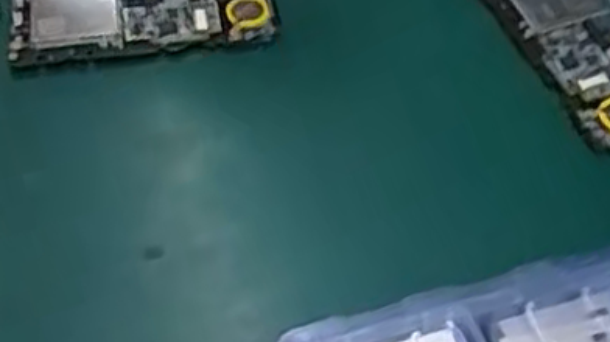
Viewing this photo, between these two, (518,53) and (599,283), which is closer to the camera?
(599,283)

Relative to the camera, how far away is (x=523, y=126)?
0.450 m

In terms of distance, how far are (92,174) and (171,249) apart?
52 mm

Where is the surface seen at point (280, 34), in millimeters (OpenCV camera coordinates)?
(-11, -65, 486)

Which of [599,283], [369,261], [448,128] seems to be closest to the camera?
[599,283]

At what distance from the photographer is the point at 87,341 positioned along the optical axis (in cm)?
39.0

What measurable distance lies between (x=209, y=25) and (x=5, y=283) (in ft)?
0.522

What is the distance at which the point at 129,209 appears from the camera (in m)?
0.420

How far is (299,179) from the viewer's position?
0.430 m

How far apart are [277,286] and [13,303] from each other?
103 mm

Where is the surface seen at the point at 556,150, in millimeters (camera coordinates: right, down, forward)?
(109, -9, 442)

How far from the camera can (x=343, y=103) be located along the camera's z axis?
458 mm

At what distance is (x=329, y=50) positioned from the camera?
47.9 centimetres

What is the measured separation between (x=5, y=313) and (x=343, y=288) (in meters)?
0.131

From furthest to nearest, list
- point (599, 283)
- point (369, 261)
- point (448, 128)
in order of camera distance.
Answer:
point (448, 128)
point (369, 261)
point (599, 283)

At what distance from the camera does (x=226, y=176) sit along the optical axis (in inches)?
16.97

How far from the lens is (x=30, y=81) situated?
472 mm

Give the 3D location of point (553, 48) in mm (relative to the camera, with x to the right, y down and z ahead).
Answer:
(116, -57, 477)

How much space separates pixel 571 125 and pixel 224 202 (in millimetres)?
156

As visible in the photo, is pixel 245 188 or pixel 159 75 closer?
pixel 245 188

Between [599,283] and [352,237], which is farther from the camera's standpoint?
[352,237]

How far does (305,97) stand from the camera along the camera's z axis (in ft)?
1.508

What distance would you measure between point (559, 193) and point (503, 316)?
87mm
